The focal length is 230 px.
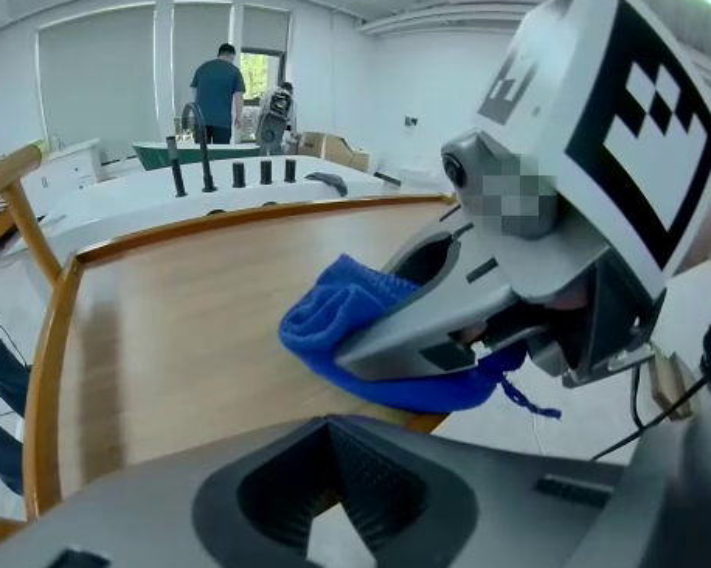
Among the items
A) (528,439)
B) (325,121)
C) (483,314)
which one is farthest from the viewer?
(325,121)

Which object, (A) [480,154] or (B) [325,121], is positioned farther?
(B) [325,121]

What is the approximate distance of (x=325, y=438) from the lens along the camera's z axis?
9.3 centimetres

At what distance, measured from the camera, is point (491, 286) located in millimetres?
76

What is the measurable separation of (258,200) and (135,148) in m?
1.952

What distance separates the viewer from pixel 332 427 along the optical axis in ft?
0.307

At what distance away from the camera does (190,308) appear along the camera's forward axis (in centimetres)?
15.9

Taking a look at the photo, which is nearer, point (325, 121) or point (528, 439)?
point (528, 439)

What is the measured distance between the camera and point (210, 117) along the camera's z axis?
6.453ft

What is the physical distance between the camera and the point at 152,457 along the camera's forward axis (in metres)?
0.078

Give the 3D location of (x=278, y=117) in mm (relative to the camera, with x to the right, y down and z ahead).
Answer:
(-882, -2069, 2469)

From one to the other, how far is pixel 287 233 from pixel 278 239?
0.058 ft

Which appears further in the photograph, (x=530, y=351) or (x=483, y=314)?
(x=530, y=351)

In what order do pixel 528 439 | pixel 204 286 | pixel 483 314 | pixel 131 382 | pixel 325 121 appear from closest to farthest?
pixel 483 314, pixel 131 382, pixel 204 286, pixel 528 439, pixel 325 121

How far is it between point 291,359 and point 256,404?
0.125 feet

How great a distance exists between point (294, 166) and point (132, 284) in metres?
0.817

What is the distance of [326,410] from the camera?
0.421ft

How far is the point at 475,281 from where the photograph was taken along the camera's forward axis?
0.273ft

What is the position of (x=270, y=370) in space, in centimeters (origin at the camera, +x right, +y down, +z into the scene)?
(-5.4, 5.6, 14.0)

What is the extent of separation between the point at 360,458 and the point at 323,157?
3.175 metres

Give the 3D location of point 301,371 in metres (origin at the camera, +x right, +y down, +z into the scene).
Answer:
(-0.034, 0.058, 0.144)

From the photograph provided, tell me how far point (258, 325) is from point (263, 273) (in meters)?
0.062

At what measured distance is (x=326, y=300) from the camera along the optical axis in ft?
0.432
